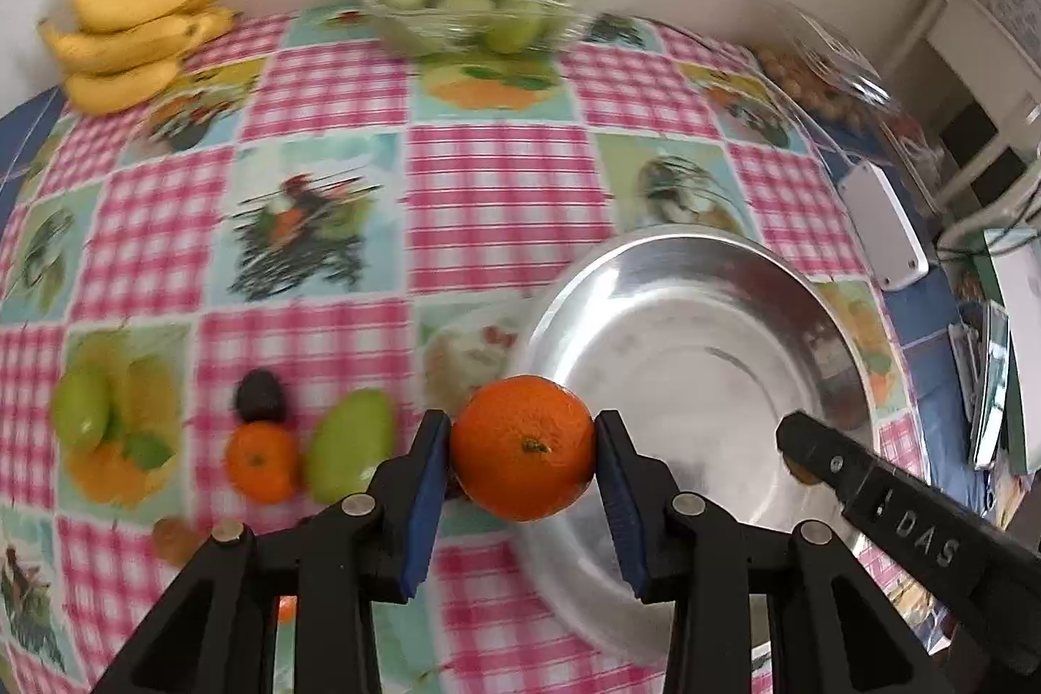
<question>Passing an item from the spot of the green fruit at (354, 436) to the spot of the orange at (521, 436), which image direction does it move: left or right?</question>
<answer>right</answer>
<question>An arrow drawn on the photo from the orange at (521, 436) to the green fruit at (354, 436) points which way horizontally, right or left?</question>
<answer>left</answer>
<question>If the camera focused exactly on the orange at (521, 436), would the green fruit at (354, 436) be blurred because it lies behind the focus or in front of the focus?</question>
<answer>behind the focus</answer>
